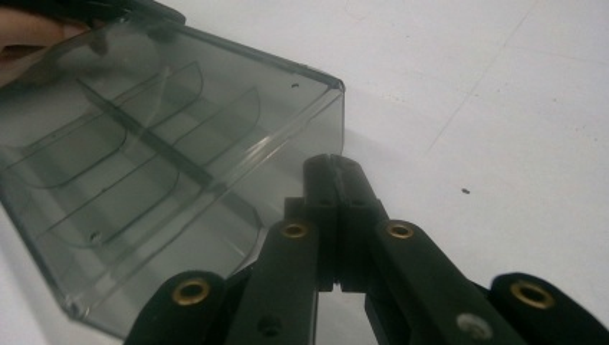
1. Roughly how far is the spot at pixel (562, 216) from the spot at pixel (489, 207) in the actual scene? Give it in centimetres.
2.9
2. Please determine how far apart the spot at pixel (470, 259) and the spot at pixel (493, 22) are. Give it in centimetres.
22.3
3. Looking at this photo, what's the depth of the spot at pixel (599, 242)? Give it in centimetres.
12.3
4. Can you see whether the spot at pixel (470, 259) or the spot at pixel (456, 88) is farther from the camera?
spot at pixel (456, 88)
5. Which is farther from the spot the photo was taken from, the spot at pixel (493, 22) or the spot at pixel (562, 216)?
spot at pixel (493, 22)
